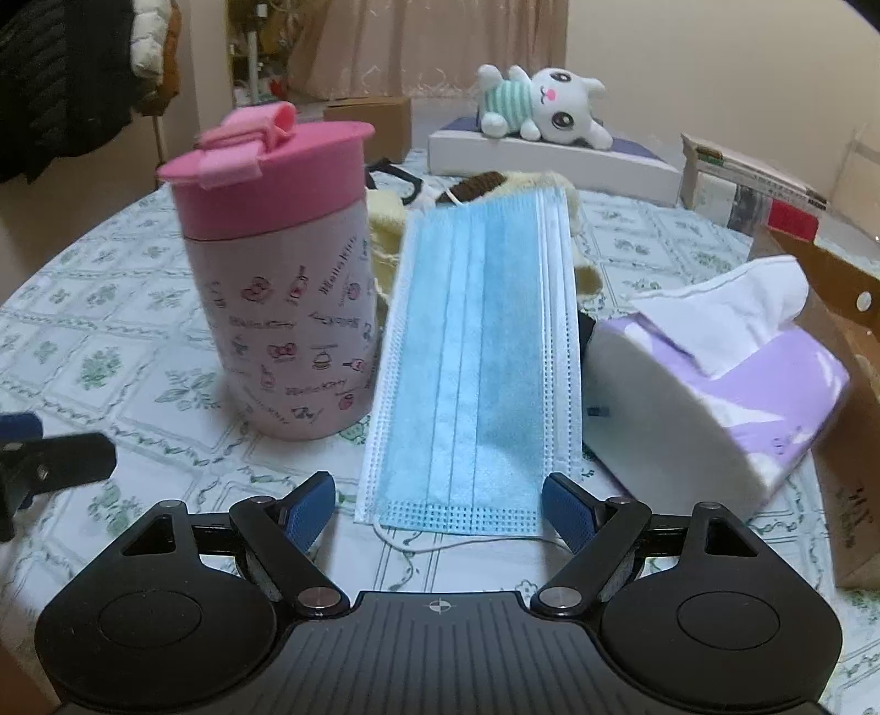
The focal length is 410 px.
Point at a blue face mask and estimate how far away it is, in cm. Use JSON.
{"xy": [478, 388], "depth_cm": 18.0}
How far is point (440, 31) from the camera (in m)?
1.479
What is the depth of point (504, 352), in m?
0.182
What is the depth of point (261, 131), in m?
0.105
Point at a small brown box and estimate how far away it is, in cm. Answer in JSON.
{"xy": [389, 115], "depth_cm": 52.2}
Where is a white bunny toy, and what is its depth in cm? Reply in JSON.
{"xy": [548, 108], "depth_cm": 44.1}
